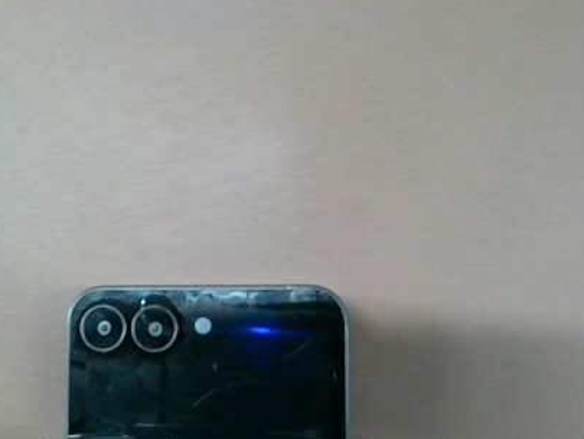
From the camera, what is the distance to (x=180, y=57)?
0.564ft

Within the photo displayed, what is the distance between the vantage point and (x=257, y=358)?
141mm

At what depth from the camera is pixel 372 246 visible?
0.169 metres

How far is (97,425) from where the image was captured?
0.454 feet

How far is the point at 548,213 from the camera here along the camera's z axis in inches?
6.73

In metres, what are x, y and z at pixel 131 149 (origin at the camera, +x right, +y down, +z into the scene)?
(-0.049, -0.021, 0.169)

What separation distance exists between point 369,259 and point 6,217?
0.112m

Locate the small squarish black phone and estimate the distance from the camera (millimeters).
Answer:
(202,377), 140 millimeters

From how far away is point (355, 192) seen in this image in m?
0.170

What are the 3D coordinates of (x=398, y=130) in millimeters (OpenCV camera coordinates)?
(31, -26, 172)

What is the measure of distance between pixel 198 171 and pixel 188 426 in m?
0.074

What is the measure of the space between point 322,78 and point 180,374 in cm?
9.6

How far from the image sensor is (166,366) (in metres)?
0.140

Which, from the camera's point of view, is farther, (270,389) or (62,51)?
(62,51)

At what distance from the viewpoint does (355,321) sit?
0.167 metres

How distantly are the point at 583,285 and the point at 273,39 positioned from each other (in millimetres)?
118

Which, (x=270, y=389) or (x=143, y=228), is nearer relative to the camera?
(x=270, y=389)

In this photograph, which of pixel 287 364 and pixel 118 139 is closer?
pixel 287 364
